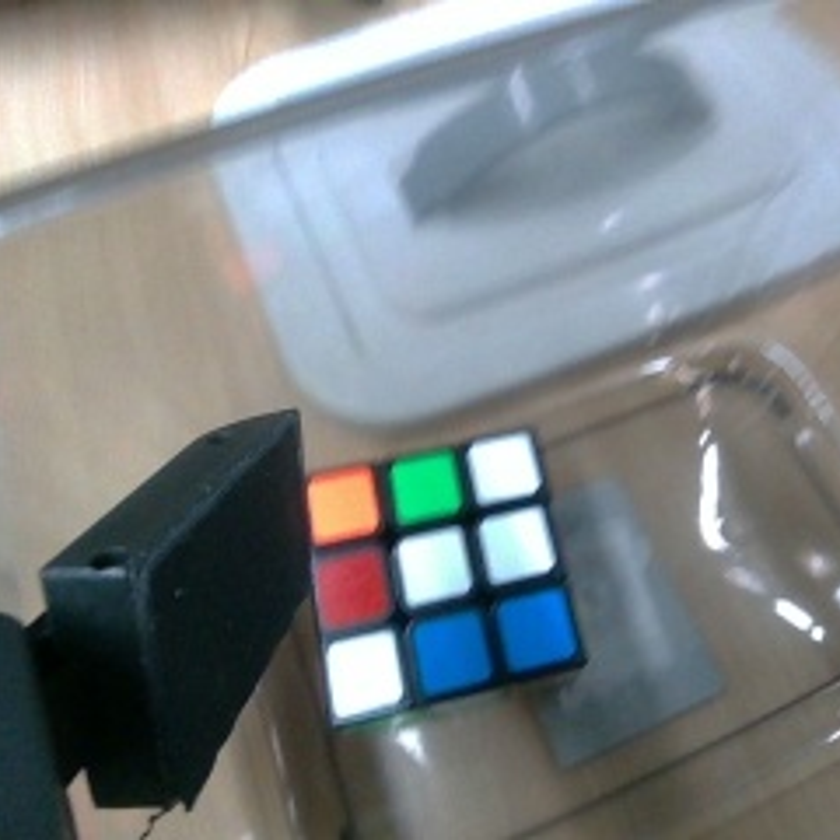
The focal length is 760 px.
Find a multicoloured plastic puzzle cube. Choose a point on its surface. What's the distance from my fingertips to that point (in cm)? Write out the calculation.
Where the fingertips would meet: at (594, 463), depth ≈ 11.2 cm
Multicoloured plastic puzzle cube: at (439, 568), depth ≈ 16.8 cm
Forward = object depth - fingertip depth = 16.8 - 11.2 = 5.6 cm
Right of the fingertips ≈ -3.0 cm
Down from the fingertips ≈ 2.6 cm
Total distance = sqrt(forward^2 + right^2 + down^2) = sqrt(5.6^2 + (-3.0)^2 + 2.6^2) = 6.9 cm
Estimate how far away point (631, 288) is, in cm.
27.1
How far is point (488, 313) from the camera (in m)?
0.266
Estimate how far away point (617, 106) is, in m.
0.308
